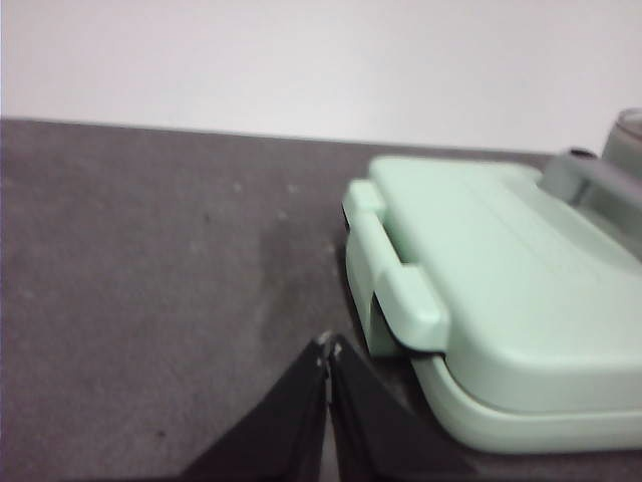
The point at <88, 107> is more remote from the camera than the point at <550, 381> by 438 mm.
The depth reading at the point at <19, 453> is 223 mm.
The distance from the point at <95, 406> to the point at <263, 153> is 437 mm.
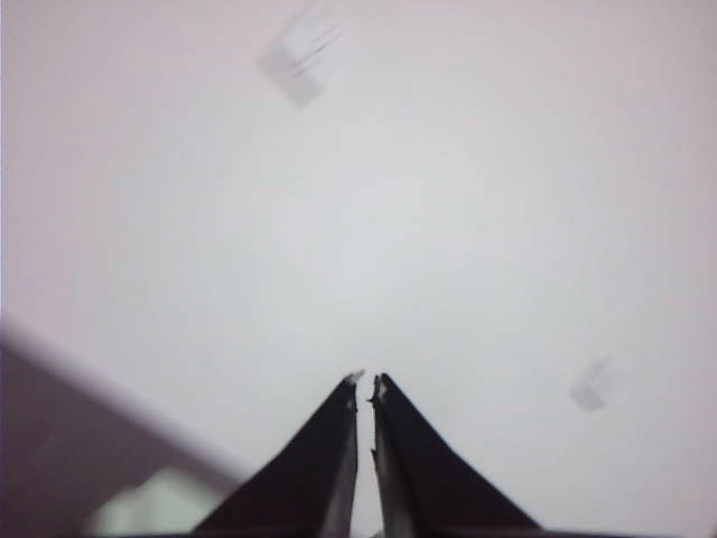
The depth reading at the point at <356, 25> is 660 mm.
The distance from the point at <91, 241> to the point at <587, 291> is 713 mm.
